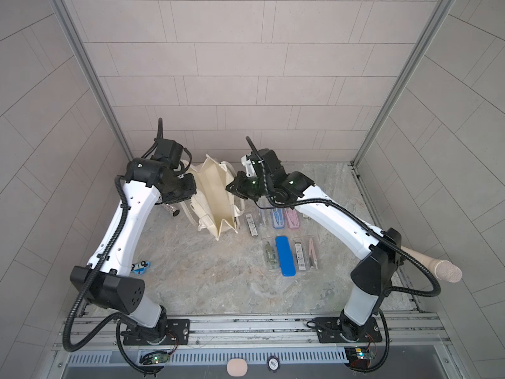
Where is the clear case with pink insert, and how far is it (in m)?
(313, 259), 0.881 m
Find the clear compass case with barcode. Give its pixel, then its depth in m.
(300, 248), 0.903 m
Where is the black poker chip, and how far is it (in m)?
(273, 363), 0.683 m
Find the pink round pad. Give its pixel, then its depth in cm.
(237, 368), 66.1 cm
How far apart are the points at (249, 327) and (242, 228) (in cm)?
35.3
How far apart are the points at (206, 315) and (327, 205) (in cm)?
56.0
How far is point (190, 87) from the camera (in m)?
0.937
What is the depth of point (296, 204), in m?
0.535
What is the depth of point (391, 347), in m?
0.707
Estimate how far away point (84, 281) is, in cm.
43.2
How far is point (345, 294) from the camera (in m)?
0.810
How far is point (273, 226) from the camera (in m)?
0.981
